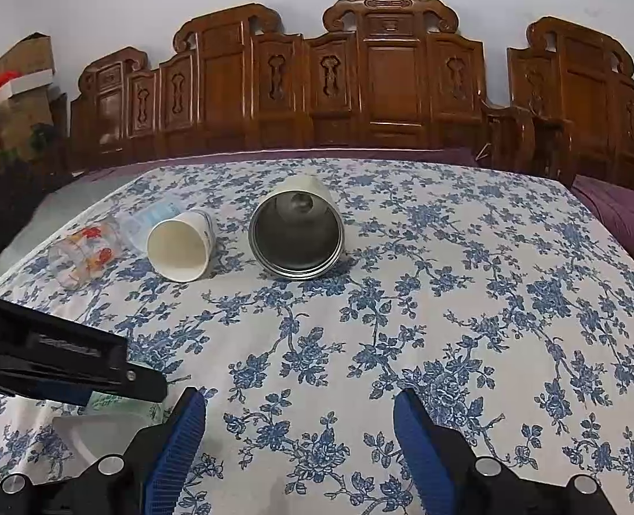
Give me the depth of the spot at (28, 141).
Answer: 144.6 cm.
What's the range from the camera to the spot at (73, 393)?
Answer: 18.1 cm.
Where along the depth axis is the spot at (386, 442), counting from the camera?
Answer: 19.2 cm.
